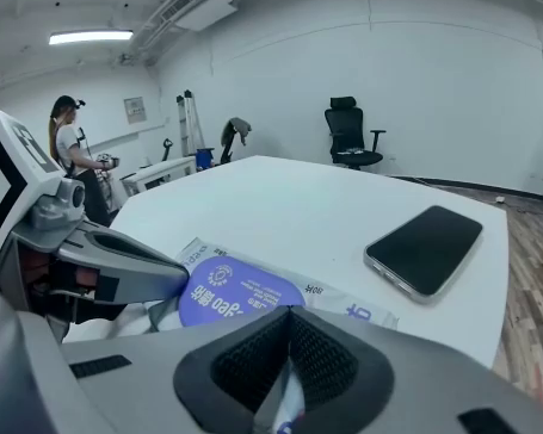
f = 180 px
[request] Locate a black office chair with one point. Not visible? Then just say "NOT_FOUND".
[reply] (x=350, y=134)
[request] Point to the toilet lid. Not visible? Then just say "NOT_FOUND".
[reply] NOT_FOUND
